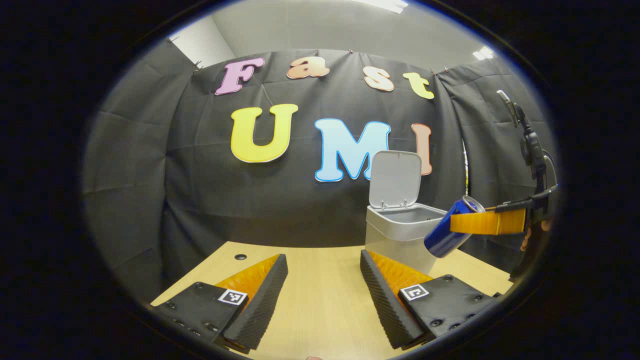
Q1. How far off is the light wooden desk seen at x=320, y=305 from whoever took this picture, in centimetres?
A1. 34.2 centimetres

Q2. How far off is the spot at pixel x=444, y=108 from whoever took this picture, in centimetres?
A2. 76.8 centimetres

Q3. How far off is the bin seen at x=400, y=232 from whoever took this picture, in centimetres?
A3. 32.4 centimetres

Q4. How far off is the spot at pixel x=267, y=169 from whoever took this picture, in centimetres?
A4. 74.0 centimetres

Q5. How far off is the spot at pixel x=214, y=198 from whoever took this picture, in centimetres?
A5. 73.4 centimetres

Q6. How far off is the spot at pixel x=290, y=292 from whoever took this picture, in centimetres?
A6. 40.6 centimetres

